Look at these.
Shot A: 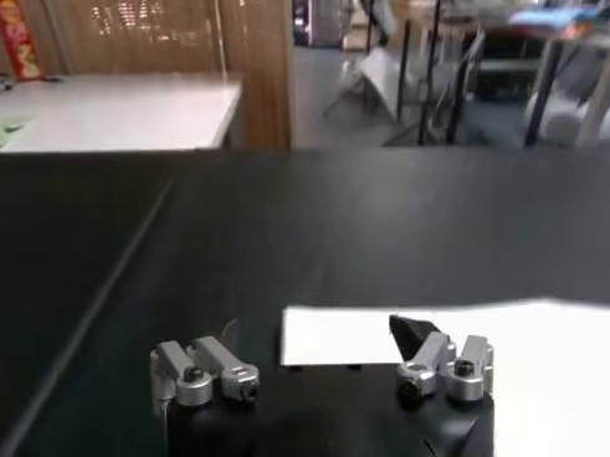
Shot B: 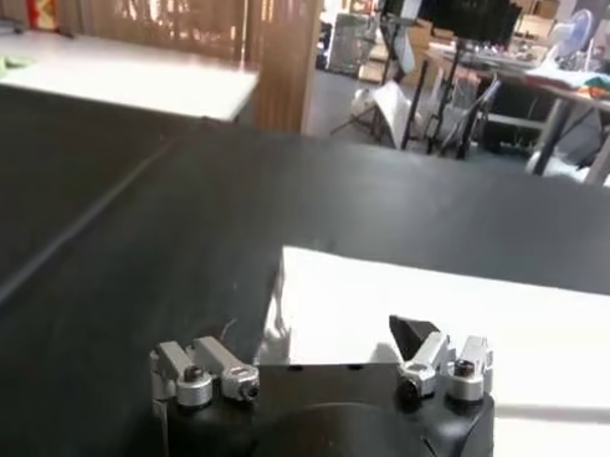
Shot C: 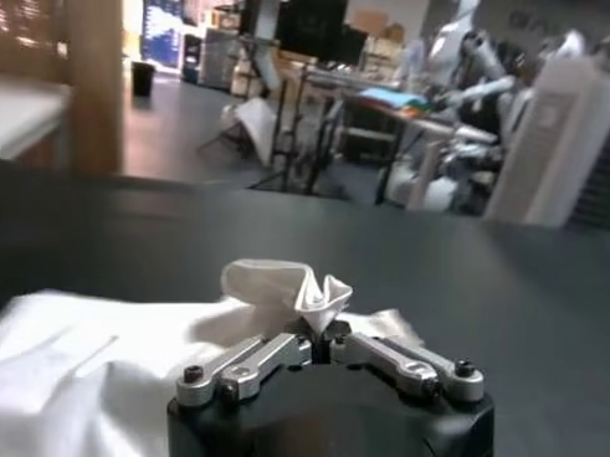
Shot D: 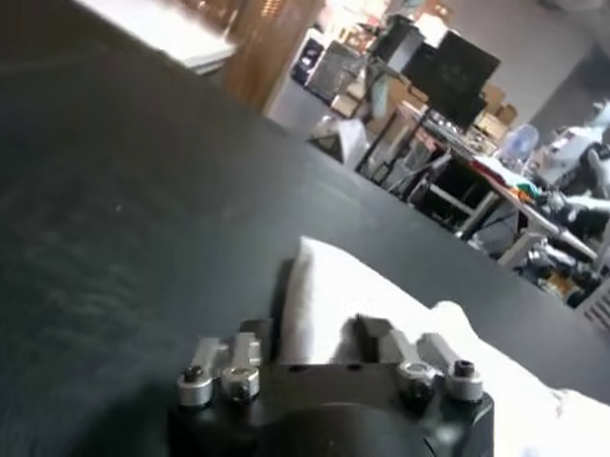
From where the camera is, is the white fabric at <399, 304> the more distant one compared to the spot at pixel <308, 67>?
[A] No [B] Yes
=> [A]
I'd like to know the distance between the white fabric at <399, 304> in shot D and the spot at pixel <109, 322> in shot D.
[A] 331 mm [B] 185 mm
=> [B]
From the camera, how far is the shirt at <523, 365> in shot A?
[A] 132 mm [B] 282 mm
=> [B]
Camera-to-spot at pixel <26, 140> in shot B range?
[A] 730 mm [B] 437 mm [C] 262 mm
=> [B]
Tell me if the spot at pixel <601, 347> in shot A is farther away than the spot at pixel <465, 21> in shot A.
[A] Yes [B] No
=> [B]
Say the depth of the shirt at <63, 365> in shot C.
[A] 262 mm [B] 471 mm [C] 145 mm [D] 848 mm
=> [A]
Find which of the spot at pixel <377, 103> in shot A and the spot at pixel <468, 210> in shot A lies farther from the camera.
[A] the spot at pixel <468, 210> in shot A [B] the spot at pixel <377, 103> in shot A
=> [B]
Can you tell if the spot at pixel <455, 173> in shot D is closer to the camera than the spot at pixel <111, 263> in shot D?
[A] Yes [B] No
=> [B]
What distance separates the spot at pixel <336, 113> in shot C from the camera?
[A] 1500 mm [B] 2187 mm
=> [B]
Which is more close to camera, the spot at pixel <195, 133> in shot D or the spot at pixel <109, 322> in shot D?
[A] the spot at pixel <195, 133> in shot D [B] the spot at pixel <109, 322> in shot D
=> [B]
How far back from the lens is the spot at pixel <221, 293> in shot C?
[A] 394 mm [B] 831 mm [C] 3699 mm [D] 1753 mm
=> [A]
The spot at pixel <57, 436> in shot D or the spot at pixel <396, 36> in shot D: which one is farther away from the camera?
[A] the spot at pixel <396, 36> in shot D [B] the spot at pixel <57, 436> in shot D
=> [A]
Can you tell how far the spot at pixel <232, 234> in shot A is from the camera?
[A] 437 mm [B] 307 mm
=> [A]
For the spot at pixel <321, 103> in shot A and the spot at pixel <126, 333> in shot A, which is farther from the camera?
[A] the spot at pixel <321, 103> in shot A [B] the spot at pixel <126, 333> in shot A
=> [A]
